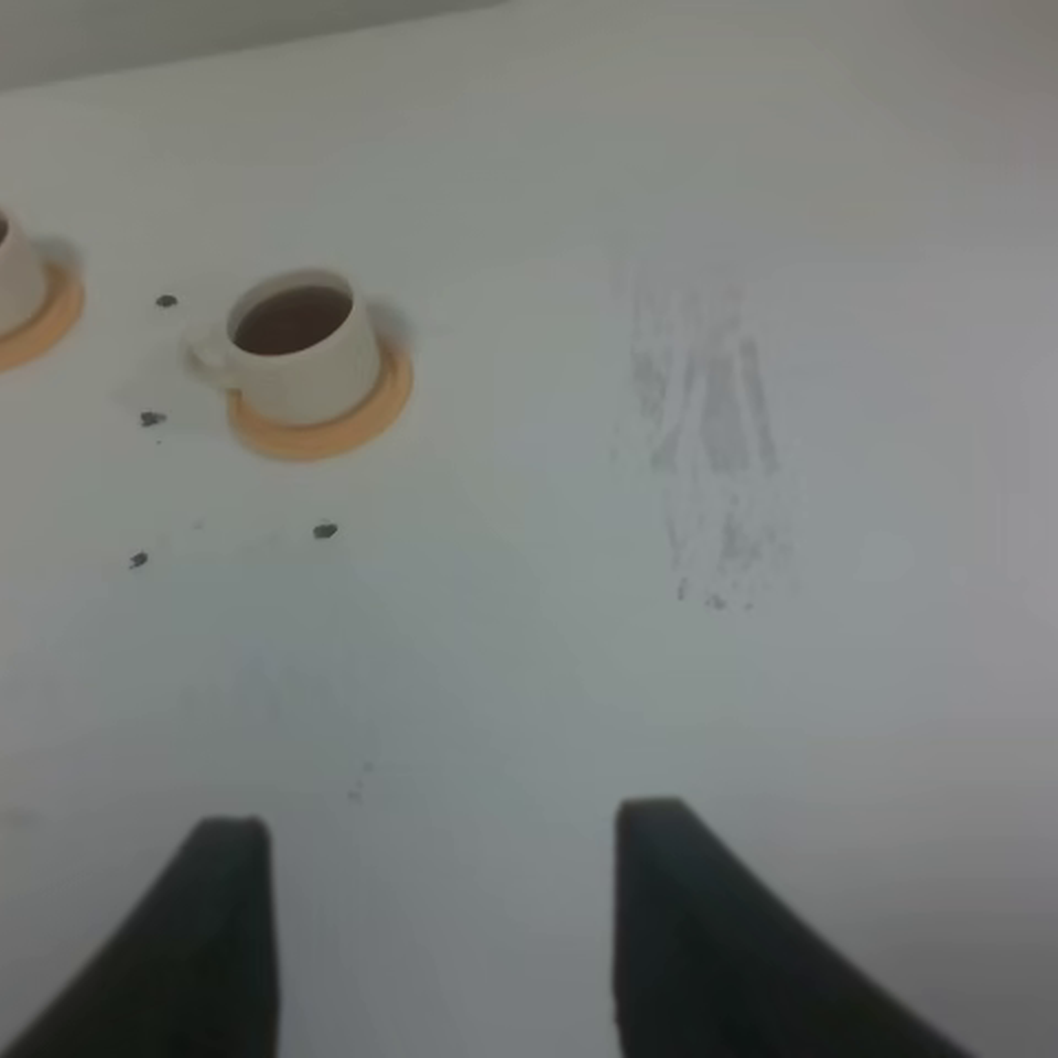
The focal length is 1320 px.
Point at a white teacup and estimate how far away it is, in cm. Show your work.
Location: (298, 342)
Opposite edges: (247, 294), (341, 416)
Size in the image = sqrt((341 - 247)**2 + (416 - 294)**2) = 154 px
Physical size ~ 6.0 cm
Distance = focal length * physical size / size in the image = 1320 * 6.0 / 154 = 51.4 cm
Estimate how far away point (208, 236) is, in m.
0.61
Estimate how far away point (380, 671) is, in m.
0.43
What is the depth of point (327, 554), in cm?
47.0
